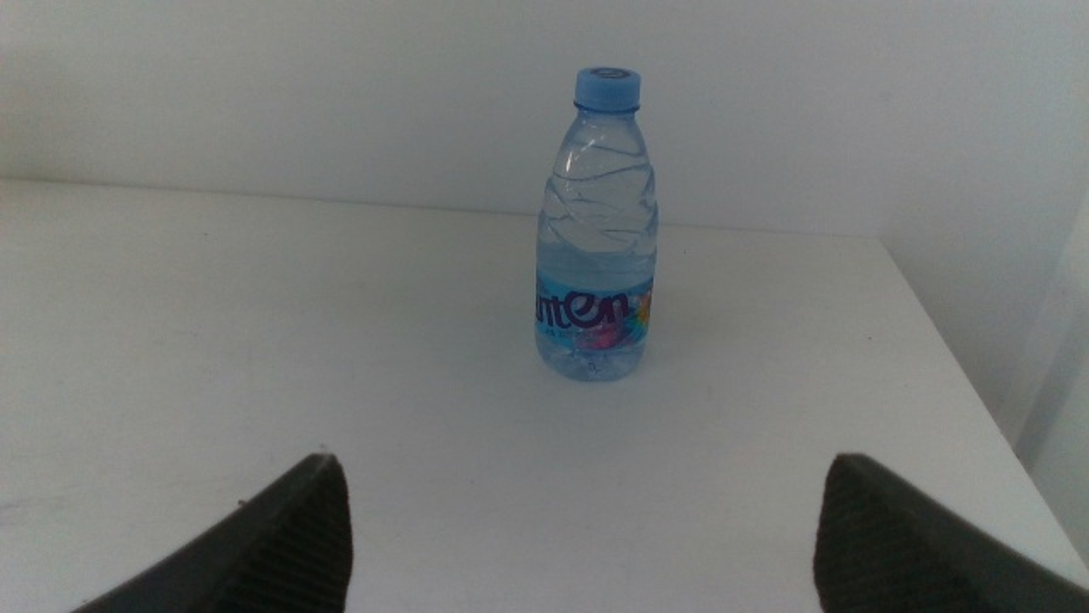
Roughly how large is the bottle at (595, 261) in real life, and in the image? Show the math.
Actual size ≈ 16.7 cm
Edges: (589, 380), (605, 69)
Size in the image = √((605 - 589)² + (380 - 69)²) = 311 px
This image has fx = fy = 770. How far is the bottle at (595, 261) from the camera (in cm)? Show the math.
Depth = focal length × actual size / size in the image = 770 × 16.7 / 311 = 41.3 cm
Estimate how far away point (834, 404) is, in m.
0.43
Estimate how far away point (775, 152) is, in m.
0.60
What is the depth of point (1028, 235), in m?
0.61
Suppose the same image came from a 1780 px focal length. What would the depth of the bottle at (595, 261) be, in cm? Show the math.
Depth = focal length × actual size / size in the image = 1780 × 16.7 / 311 = 95.6 cm
